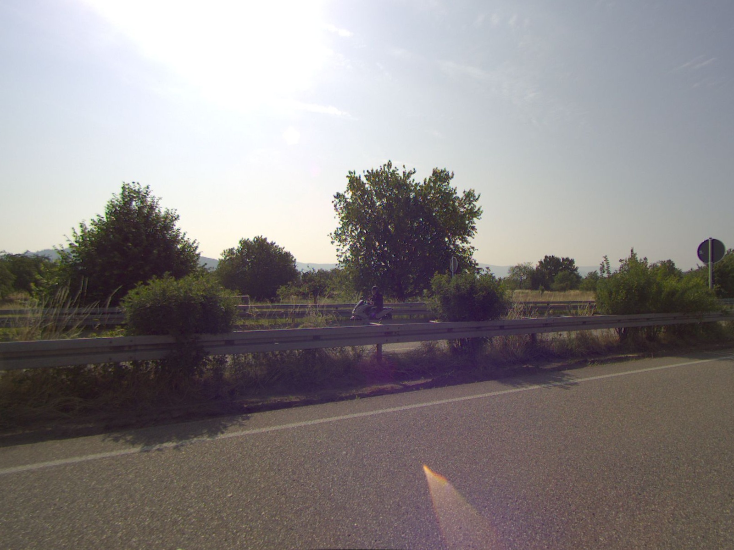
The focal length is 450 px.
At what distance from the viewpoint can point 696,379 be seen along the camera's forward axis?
23.0 feet

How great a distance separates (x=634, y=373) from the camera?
737cm

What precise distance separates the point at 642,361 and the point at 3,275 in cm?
6504

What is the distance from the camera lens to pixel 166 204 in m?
18.5

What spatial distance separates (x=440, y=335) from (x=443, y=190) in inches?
1040

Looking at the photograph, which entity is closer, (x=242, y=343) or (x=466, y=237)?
(x=242, y=343)

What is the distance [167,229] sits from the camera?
17.8m

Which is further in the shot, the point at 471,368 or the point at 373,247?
the point at 373,247

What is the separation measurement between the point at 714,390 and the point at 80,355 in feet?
27.2

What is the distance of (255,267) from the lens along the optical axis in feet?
206

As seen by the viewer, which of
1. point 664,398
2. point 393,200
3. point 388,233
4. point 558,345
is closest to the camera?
point 664,398

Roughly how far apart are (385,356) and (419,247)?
23.5m

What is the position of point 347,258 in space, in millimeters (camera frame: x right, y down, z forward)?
(-1439, -1178, 32857)

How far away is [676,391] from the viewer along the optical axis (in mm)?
6311

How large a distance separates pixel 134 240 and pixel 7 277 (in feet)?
164

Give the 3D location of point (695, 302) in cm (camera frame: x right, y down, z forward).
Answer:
(893, 71, 1240)

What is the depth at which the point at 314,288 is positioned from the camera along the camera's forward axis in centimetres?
4351

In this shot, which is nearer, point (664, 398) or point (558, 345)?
point (664, 398)

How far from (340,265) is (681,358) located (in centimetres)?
2389

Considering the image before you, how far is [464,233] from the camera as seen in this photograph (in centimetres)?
3399

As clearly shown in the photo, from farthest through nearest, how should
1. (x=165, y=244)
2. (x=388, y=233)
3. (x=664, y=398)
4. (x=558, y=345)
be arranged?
1. (x=388, y=233)
2. (x=165, y=244)
3. (x=558, y=345)
4. (x=664, y=398)

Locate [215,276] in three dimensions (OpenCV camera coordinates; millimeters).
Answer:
(-2068, 20, 6147)

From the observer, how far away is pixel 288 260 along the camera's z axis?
66.9m
